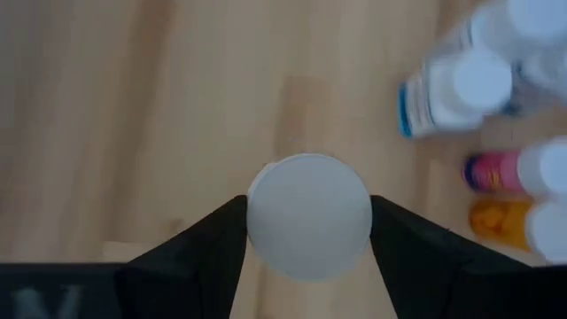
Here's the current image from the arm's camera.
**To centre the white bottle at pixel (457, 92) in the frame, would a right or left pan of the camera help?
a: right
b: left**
a

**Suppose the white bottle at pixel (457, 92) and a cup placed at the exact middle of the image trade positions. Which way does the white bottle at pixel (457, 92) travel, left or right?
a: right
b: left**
b

